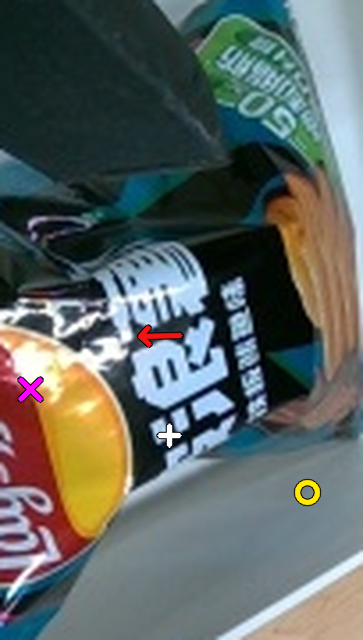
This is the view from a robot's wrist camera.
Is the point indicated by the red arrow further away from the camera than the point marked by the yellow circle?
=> No.
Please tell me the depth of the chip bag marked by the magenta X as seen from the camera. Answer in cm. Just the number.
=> 14.5
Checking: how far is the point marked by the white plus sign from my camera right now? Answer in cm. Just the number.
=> 15.7
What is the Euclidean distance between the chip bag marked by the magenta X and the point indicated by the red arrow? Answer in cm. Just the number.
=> 2.3
